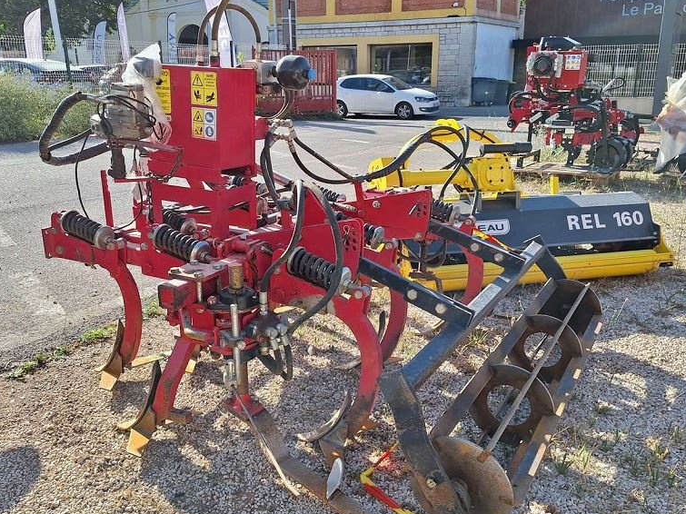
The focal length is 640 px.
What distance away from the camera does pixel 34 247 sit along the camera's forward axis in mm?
5709

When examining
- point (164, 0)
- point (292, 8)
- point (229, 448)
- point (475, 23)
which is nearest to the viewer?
point (229, 448)

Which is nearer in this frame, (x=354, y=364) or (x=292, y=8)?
(x=354, y=364)

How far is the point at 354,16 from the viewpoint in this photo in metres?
25.7

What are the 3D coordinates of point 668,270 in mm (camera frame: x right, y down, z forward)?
(2592, 107, 5175)

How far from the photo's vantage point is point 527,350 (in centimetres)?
388

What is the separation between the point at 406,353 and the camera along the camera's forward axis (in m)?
3.83

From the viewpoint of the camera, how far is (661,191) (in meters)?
8.34

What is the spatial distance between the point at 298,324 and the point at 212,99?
1.08m

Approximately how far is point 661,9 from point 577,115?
19.2 m

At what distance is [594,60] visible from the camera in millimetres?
20897

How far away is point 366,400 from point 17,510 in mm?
1441

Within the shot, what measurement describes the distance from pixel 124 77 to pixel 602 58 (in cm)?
2062

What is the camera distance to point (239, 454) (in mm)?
2830

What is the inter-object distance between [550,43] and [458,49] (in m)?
3.98

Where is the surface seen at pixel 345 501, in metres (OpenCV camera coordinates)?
(0.01, 0.92, 2.40)

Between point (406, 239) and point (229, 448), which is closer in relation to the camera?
point (229, 448)

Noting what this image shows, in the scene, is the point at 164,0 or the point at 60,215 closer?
the point at 60,215

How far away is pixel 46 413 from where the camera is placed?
10.2ft

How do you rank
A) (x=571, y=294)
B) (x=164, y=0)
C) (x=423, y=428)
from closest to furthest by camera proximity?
1. (x=423, y=428)
2. (x=571, y=294)
3. (x=164, y=0)

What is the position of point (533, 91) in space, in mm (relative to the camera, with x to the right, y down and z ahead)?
(2842, -2469, 9706)

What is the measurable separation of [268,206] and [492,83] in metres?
21.2

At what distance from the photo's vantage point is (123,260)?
10.0 ft
